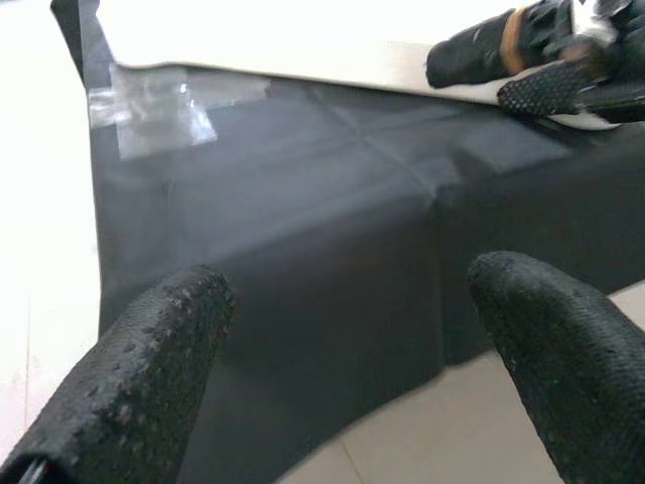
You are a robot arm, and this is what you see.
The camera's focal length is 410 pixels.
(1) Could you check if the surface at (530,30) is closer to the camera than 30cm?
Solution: Yep.
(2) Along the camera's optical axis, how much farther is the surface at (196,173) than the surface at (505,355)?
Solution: 15.7cm.
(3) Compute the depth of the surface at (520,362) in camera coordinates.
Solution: 8.0cm.
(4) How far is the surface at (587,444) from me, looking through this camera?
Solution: 6.3cm.
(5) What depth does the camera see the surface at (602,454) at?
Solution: 6.0cm.
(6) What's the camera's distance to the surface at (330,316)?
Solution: 21.2cm.
